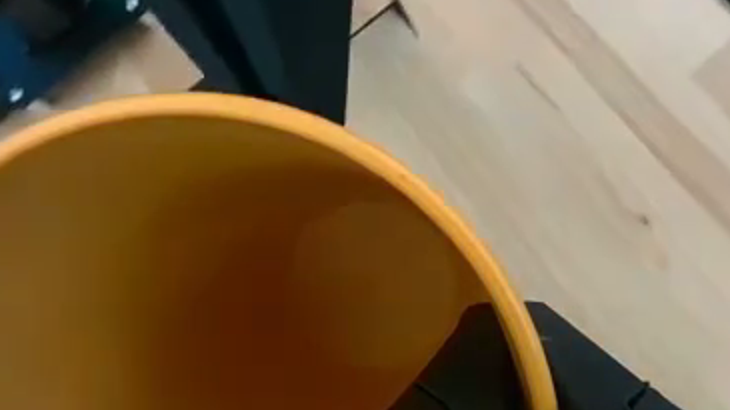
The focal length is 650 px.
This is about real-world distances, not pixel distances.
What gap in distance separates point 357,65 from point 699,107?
217 mm

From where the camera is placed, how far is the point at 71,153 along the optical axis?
0.323 ft

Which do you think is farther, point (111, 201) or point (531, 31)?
point (531, 31)

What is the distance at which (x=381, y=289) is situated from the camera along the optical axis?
0.518 feet

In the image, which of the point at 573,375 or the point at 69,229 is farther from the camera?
the point at 69,229

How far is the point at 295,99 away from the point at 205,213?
30mm

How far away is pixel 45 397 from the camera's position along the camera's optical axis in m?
0.12

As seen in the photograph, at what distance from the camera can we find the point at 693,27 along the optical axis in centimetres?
36.9

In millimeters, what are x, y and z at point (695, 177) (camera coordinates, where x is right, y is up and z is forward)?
(187, 16, 347)

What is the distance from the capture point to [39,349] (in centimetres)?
11.9

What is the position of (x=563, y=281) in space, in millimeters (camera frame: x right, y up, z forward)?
(113, -43, 357)

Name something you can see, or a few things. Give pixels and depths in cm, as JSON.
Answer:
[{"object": "tan-brown cup", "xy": [185, 315], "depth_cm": 14.5}]

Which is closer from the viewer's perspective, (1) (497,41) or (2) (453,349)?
(2) (453,349)

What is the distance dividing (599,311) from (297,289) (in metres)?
0.24

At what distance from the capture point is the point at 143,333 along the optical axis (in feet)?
0.45

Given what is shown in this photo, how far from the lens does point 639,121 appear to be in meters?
0.36

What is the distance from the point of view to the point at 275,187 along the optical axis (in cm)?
13.2
